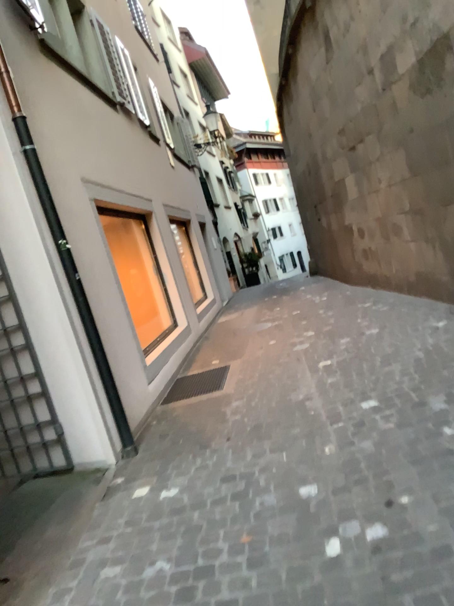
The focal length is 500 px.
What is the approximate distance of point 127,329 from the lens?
464 centimetres

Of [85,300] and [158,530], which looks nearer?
[158,530]

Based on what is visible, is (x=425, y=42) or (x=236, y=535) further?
(x=425, y=42)

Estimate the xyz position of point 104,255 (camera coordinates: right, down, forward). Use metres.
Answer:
(-1.10, -0.37, 4.53)

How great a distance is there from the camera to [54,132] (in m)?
4.22

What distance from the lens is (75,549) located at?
2.57 m

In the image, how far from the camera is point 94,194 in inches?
192

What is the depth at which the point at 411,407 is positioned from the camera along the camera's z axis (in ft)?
10.2

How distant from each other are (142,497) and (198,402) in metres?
1.67

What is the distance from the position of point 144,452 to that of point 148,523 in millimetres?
1080

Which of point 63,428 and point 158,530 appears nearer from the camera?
point 158,530

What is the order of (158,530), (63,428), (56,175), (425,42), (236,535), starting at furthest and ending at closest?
1. (425,42)
2. (56,175)
3. (63,428)
4. (158,530)
5. (236,535)

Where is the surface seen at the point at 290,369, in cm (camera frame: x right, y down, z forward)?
(62, 70, 478)

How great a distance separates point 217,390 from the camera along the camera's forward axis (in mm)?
4820

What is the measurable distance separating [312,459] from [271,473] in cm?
25

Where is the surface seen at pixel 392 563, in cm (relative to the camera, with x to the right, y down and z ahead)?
(63, 101, 188)

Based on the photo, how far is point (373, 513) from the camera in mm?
2199

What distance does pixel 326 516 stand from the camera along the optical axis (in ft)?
7.48

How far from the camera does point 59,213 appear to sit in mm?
3896

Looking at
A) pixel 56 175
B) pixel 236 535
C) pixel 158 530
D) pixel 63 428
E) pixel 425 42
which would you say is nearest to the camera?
pixel 236 535

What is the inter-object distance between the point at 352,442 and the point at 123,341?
2.33 meters

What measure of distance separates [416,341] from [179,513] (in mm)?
2681

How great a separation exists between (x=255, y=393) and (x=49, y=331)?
1.83 metres
